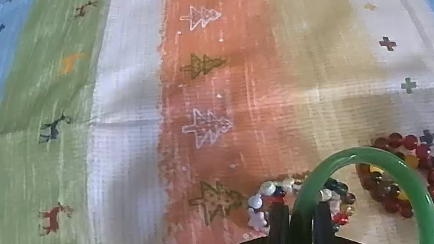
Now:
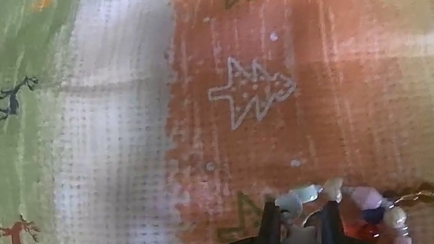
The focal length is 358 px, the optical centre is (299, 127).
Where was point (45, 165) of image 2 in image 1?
[79, 170]
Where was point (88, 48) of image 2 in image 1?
[106, 100]
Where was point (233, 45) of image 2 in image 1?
[196, 101]
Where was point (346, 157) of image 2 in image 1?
[262, 163]
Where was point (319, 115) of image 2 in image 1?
[246, 139]
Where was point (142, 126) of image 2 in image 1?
[144, 146]
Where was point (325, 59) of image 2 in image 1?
[249, 108]
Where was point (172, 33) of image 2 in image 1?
[159, 94]
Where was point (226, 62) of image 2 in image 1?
[192, 111]
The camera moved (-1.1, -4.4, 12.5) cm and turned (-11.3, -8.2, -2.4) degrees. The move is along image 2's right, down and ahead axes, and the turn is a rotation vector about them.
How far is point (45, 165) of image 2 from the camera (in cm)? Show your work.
Match in image 1: (79, 170)
Lens distortion: too large to triangulate
Depth by eye ≈ 15.1 cm
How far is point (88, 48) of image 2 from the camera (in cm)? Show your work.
Match in image 1: (106, 100)
Lens distortion: too large to triangulate
Depth by eye ≈ 17.3 cm
